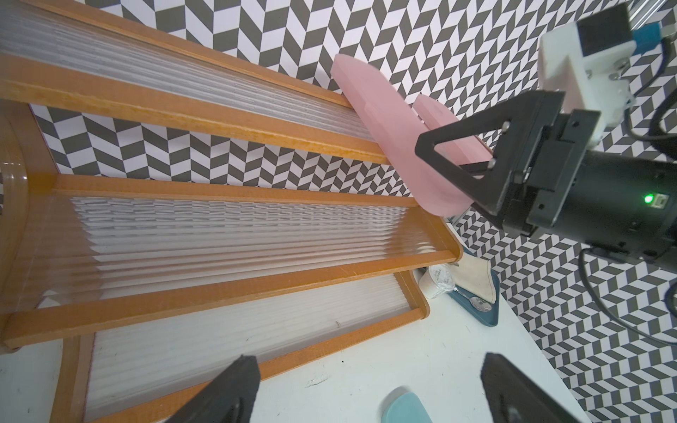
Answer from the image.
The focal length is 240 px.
How far away does point column 549, row 108 sit from the point where this was shot? A rough figure will do.
Answer:
13 cm.
For this image, is point column 218, row 44 less than 60 cm away from the camera? True or false?
Answer:
True
Range to point column 605, row 19? A rough figure will do.
Answer:
Close to 16 cm.
